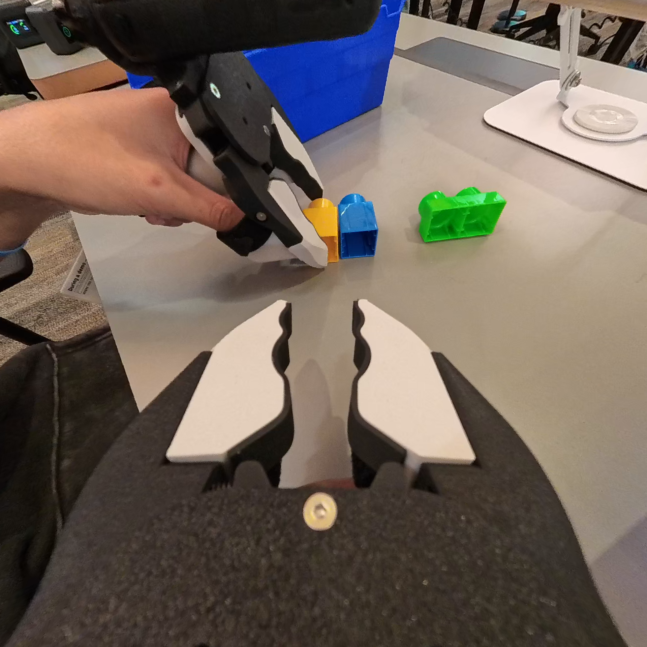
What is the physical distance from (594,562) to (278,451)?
183 mm

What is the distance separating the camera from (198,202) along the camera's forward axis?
6.56 inches

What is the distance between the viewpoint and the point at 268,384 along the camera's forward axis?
80 millimetres

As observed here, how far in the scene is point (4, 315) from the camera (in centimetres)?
118.6

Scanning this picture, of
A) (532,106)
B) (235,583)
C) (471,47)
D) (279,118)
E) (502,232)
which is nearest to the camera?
(235,583)

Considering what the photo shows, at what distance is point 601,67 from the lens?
1.337ft

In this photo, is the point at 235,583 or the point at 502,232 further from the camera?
the point at 502,232

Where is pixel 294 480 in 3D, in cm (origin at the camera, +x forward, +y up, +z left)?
(16.5, -9.5, 1.8)

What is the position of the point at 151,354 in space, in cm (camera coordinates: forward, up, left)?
(21.6, -2.5, 13.7)

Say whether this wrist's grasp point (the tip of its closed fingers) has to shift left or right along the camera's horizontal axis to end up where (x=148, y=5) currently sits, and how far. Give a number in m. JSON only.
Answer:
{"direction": "left", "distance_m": 0.065}

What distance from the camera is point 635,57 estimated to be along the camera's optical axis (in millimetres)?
1375

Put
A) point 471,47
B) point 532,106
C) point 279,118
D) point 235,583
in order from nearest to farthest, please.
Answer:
point 235,583
point 279,118
point 532,106
point 471,47

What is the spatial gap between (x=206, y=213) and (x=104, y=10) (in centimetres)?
8.4

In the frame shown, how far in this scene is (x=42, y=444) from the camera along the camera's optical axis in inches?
9.44

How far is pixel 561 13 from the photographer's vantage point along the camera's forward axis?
261 millimetres

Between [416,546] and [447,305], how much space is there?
20.1 cm

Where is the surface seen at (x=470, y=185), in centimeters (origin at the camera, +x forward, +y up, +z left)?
(29.4, 14.9, -16.0)

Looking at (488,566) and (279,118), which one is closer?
(488,566)

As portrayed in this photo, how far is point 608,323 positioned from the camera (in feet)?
0.66

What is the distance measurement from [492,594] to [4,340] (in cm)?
172.9

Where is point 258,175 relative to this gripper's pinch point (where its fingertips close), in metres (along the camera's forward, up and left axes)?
(0.015, 0.077, 0.037)

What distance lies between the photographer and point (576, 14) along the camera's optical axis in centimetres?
27.2

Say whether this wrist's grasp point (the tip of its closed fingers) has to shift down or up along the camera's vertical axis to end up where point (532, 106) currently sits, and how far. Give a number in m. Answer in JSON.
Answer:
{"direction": "up", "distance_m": 0.276}

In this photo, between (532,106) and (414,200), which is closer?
(414,200)

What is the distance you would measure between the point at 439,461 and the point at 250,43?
0.17 m

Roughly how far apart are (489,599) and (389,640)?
1.6 centimetres

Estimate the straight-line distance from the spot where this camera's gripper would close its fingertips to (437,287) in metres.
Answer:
0.13
